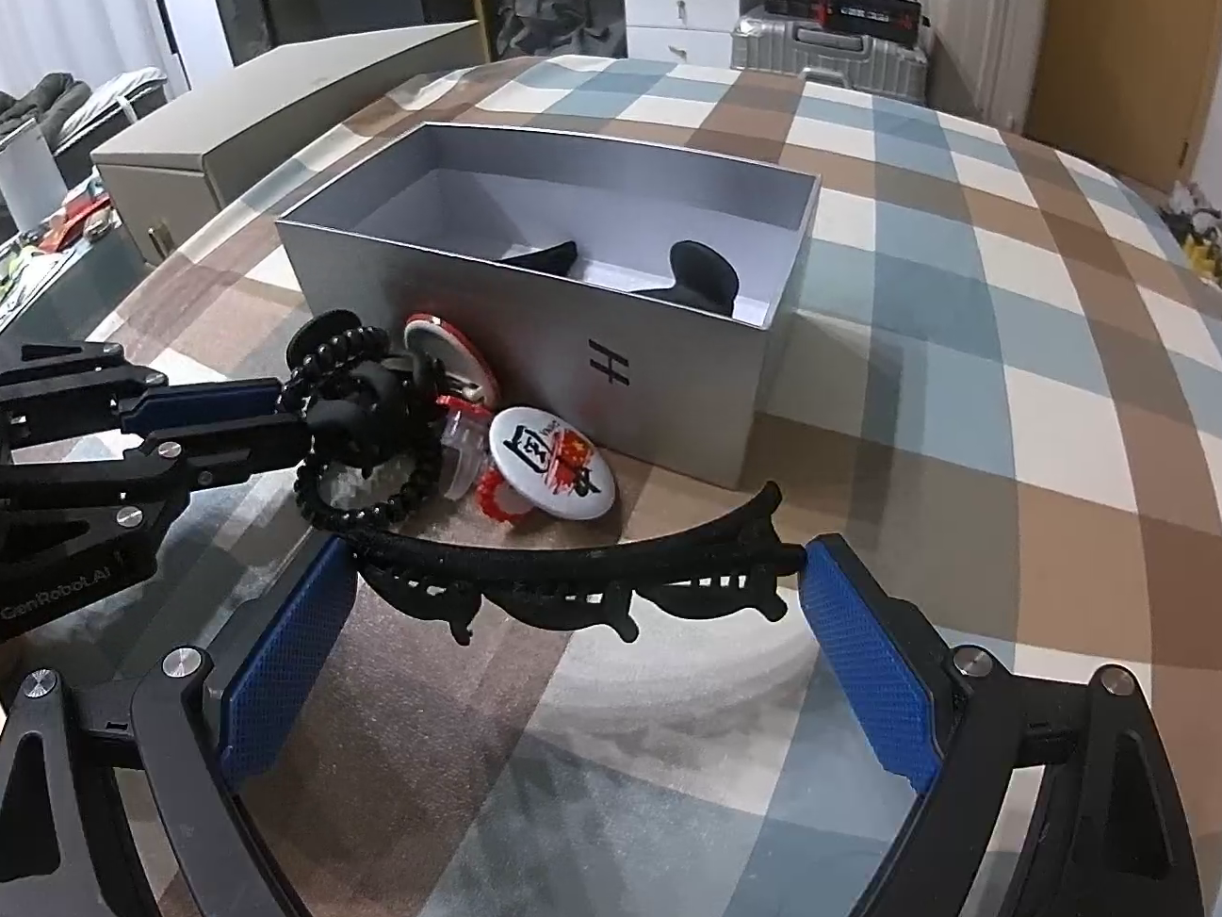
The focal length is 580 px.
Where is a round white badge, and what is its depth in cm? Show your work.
Location: (545, 459)
Endpoints: (491, 424), (611, 505)
Size in pixels = sqrt((611 - 491)**2 + (505 - 424)**2) = 145 px
Actual size ~ 4.2 cm
Distance = focal length * actual size / size in pixels = 580 * 4.2 / 145 = 16.8 cm
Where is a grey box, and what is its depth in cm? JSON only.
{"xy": [655, 356], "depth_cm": 15.7}
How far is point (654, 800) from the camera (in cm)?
11.2
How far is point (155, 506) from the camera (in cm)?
11.4
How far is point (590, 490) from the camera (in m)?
0.167
